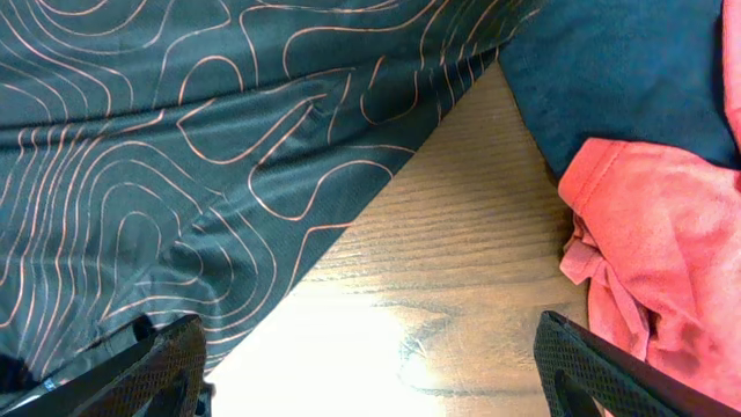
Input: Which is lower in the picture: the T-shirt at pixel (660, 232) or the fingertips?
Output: The fingertips are lower in the picture.
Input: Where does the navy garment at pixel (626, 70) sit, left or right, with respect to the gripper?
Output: Right, no doubt.
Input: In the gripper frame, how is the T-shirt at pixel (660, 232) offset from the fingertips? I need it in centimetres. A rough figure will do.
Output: Move the gripper 15 centimetres right, 2 centimetres down and 10 centimetres forward.
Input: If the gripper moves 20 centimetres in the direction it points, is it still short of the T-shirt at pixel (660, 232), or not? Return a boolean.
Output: false
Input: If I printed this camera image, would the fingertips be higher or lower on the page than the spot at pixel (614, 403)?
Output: In the camera image, the fingertips appear higher than the spot at pixel (614, 403).
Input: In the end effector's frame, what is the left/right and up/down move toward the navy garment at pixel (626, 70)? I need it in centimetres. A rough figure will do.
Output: You'd move 16 centimetres right and 5 centimetres up.
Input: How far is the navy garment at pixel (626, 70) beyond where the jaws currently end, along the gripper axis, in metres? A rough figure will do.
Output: 0.17 metres in the pointing direction.
